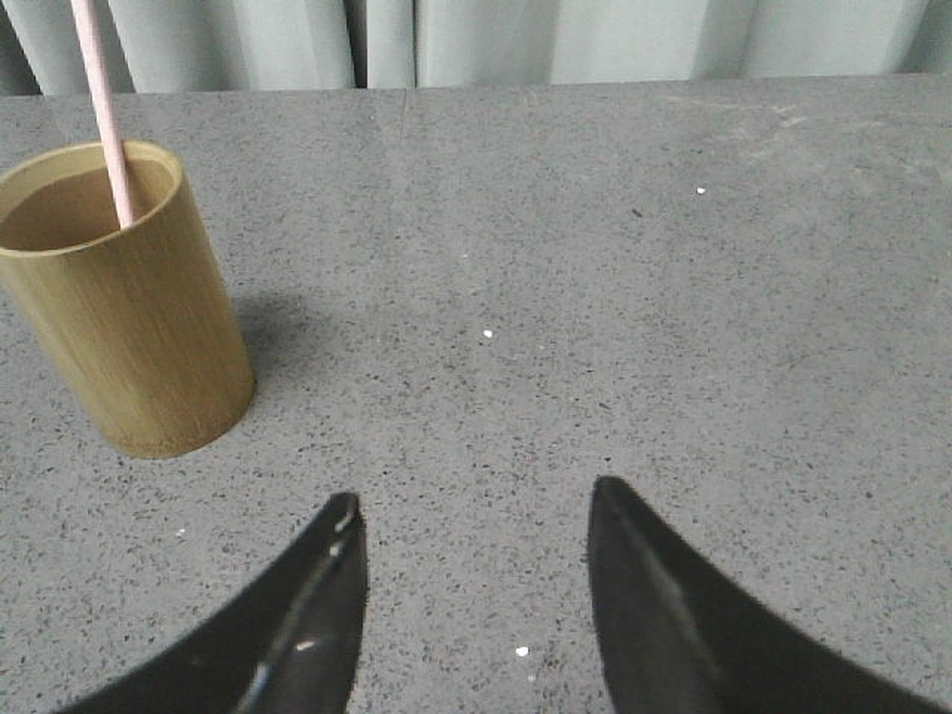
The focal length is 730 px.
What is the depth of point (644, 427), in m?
0.37
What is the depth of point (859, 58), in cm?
62.9
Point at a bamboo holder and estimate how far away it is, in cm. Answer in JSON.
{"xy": [127, 305], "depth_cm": 28.9}
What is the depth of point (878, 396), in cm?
37.7
